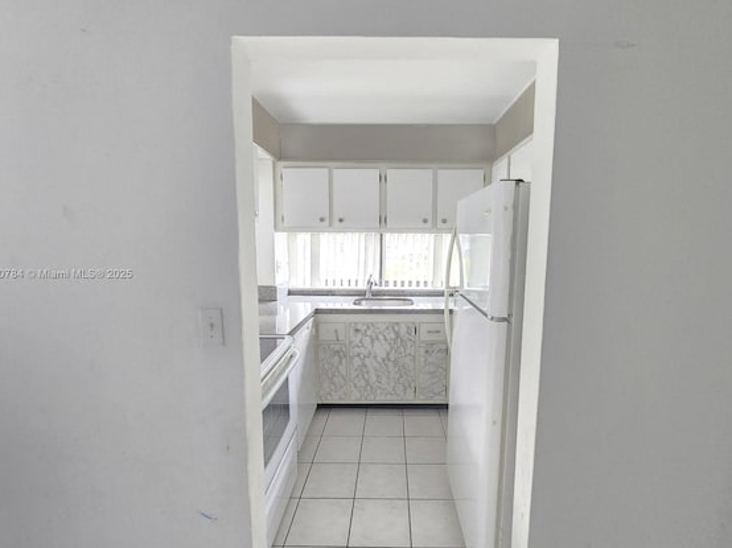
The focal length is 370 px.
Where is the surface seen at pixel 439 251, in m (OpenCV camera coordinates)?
(0.71, -0.21, 3.46)

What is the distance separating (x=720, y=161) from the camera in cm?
96

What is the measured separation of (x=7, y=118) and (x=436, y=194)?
8.70ft

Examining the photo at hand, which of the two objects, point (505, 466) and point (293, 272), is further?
point (293, 272)

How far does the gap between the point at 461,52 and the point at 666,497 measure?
4.89 feet

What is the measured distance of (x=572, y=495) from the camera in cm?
110

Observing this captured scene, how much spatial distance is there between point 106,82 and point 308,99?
179cm

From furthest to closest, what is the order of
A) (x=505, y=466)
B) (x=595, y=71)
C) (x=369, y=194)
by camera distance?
(x=369, y=194) > (x=505, y=466) > (x=595, y=71)

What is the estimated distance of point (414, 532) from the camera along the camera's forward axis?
70.9 inches

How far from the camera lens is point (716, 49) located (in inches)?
36.7

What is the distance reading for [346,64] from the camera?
6.70 feet

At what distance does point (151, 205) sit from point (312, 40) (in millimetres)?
652

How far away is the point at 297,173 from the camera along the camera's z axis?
10.6 ft

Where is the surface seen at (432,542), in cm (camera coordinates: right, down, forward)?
(32, 129, 174)

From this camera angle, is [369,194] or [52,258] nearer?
[52,258]

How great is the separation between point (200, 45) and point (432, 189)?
239 cm

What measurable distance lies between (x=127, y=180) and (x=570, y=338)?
1.36 m

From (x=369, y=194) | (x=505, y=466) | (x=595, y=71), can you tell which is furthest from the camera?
(x=369, y=194)

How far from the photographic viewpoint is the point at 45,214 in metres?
1.12

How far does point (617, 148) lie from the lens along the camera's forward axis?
0.98 meters

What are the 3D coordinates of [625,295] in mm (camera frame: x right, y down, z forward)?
(757, 62, 1026)

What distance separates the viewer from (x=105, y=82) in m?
1.06

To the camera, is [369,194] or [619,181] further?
[369,194]
